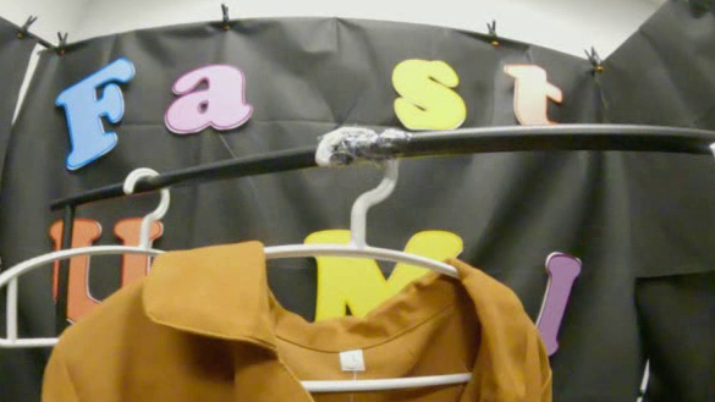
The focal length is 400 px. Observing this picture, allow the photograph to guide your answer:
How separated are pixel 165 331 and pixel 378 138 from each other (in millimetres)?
181

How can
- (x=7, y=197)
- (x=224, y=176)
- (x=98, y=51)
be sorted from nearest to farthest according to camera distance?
(x=224, y=176) < (x=7, y=197) < (x=98, y=51)

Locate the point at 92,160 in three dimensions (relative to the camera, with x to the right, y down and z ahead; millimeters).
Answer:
(-632, -139, 796)

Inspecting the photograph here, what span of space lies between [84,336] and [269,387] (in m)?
0.11

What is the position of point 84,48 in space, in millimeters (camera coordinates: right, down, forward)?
(-788, -597, 926)

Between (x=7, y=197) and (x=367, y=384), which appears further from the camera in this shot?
(x=7, y=197)

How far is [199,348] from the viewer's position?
7.04 inches

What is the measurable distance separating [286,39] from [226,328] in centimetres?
97.2

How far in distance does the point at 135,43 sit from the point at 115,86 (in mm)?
199

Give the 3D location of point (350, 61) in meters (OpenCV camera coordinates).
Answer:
(0.000, -0.396, 0.929)

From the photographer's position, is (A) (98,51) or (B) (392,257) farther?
(A) (98,51)

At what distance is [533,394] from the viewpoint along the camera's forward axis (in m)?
0.23

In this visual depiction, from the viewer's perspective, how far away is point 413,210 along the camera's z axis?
2.685 ft

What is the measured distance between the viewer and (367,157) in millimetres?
247

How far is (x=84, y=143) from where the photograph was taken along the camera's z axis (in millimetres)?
800

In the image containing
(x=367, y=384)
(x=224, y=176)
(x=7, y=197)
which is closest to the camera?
(x=367, y=384)

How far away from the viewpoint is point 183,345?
0.578 ft

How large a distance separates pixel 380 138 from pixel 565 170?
813 mm

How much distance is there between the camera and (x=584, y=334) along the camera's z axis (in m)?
0.78

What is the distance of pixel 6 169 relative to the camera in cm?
72.1

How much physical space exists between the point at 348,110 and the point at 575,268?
66.3 centimetres

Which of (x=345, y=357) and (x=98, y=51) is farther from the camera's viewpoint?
(x=98, y=51)

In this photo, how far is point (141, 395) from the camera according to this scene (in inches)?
6.16
